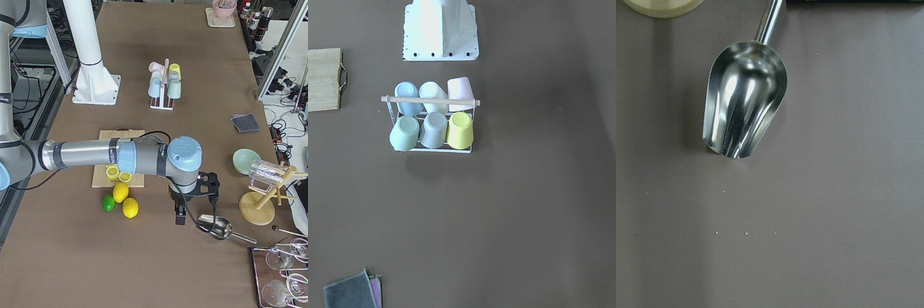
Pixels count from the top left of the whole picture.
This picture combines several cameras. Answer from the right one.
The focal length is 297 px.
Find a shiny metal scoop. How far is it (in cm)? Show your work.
Position in the image: (742, 106)
Opposite edges: (709, 72), (786, 83)
Apparent span = √((786 - 709)² + (83 - 72)²) = 78 px
Actual span ≈ 9.5 cm
Distance = focal length · actual span / apparent span = 297 · 9.5 / 78 = 36.2 cm
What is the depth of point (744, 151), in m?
0.383
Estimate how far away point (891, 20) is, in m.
0.413
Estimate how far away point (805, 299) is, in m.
0.392
